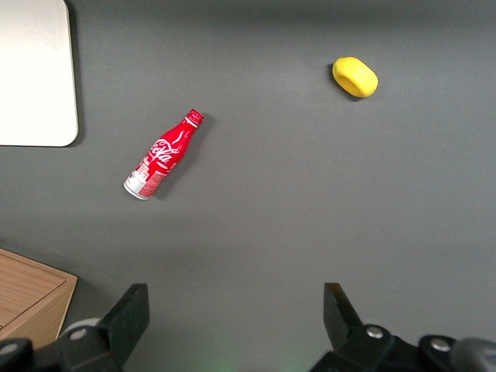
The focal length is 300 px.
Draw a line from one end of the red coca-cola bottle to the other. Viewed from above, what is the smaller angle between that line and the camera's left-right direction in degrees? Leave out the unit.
49

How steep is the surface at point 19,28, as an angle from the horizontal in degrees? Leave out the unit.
0

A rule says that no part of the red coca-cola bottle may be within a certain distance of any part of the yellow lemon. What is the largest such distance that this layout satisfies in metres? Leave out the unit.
0.238

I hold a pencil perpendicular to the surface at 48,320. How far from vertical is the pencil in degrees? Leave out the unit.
89

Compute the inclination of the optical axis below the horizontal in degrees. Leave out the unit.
80

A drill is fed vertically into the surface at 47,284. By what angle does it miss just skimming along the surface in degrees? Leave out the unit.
2

